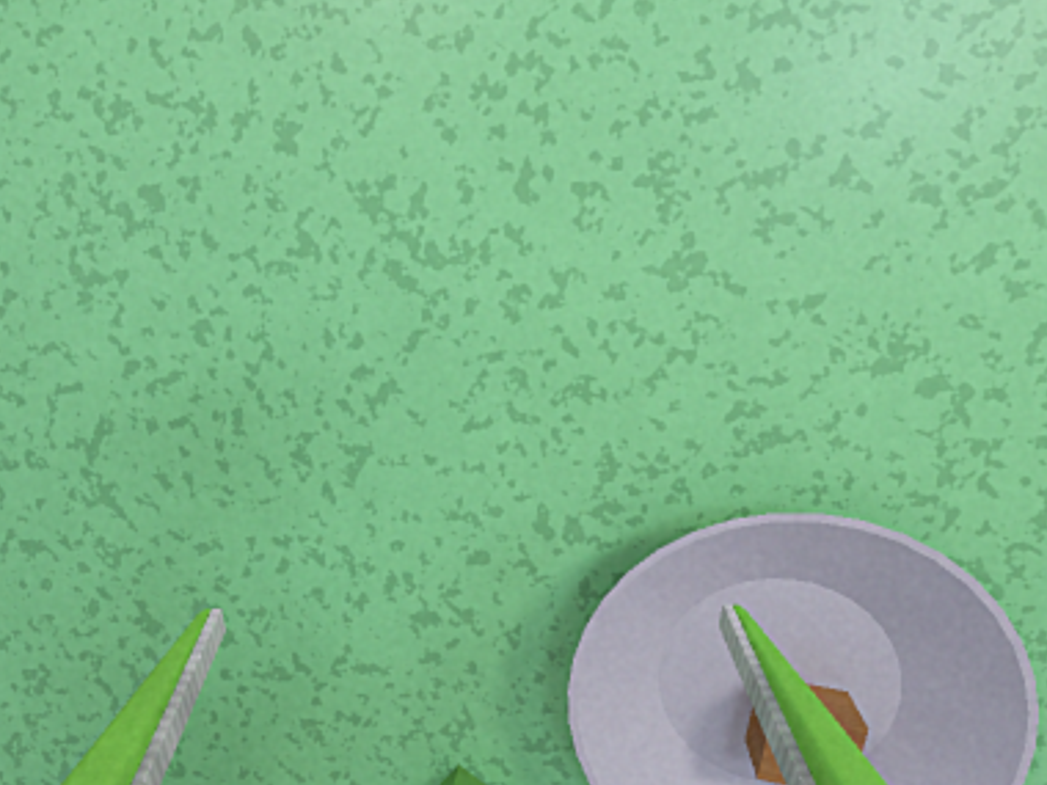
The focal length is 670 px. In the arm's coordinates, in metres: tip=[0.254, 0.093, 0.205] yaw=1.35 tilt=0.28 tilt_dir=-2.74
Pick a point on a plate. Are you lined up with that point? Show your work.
Plate: pixel (844, 637)
Going straight down, the gripper lands at: (524, 441)
Gap right in the image ≈ 0.116 m
Gap up in the image ≈ -0.066 m
Image right, in the arm's axes = (cos(yaw), sin(yaw)) = (cos(1.35), sin(1.35)) = (0.219, 0.976)
Image up, in the arm's axes = (-sin(yaw), cos(yaw)) = (-0.976, 0.219)
Move = gap right * image right + gap up * image up = 0.116 * (0.219, 0.976) + (-0.066) * (-0.976, 0.219) = (0.090, 0.099) m
New position = tip + move = (0.254, 0.093) + (0.090, 0.099) = (0.344, 0.192) m
Length of the move = sqrt(0.090^2 + 0.099^2) = 0.134 m
Lined up (within 0.02 m)? 0.134 >= 0.02, so no
